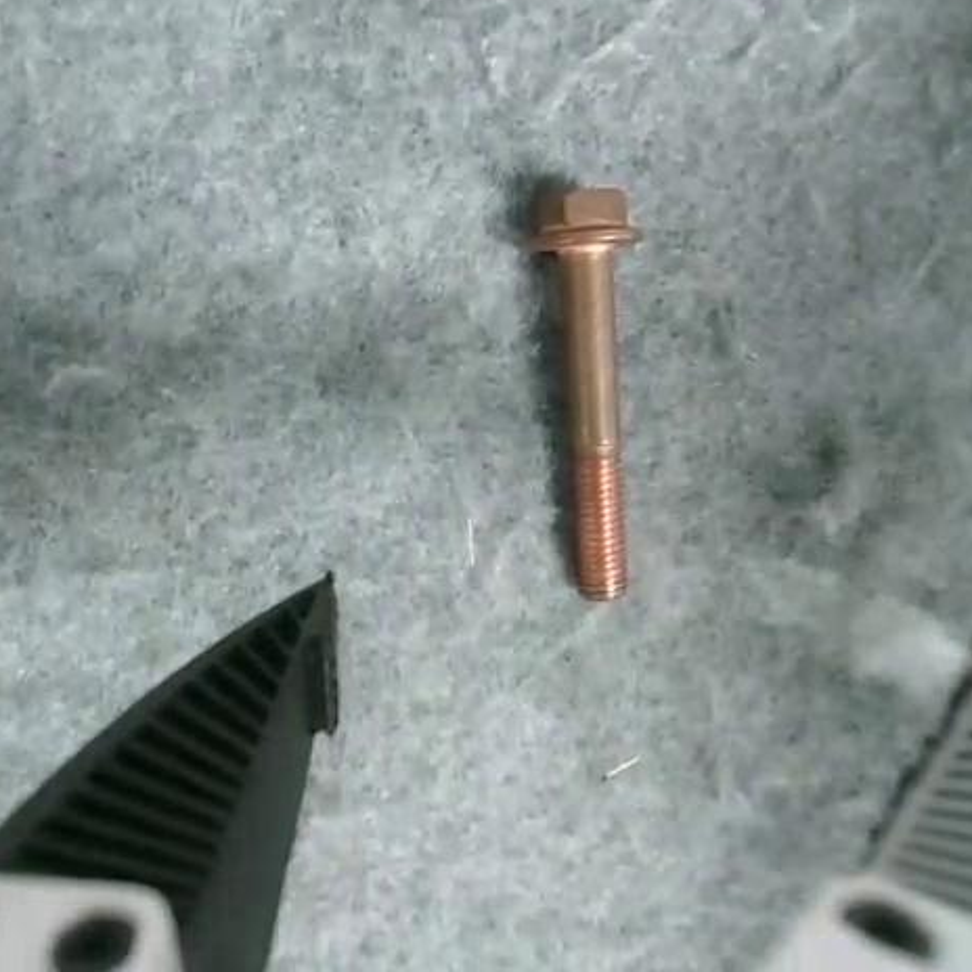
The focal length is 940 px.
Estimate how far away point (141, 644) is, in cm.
17.1
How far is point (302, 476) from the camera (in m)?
0.17
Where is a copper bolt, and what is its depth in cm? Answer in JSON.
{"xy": [589, 388], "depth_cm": 17.4}
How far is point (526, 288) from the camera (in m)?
0.18
